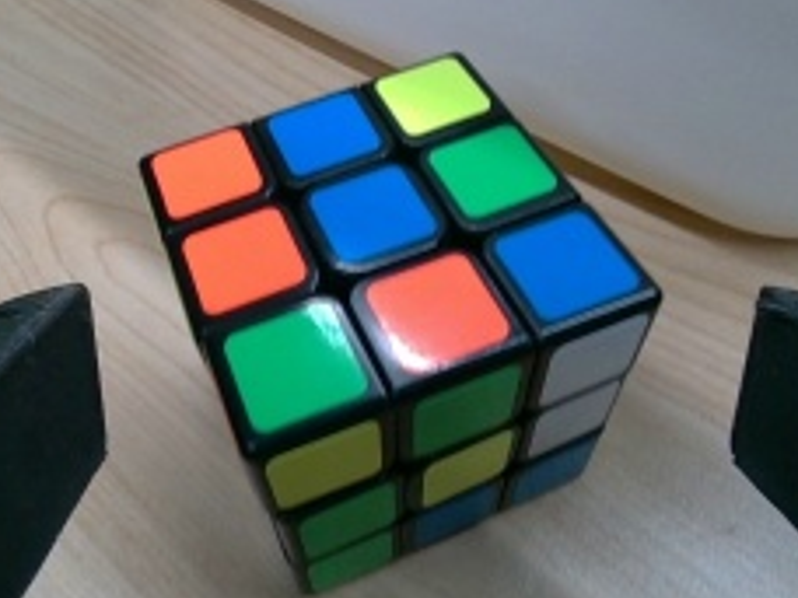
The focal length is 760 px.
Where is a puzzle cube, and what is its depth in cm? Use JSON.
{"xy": [421, 302], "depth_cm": 9.6}
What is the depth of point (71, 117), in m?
0.211
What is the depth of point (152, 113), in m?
0.209
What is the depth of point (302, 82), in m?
0.212
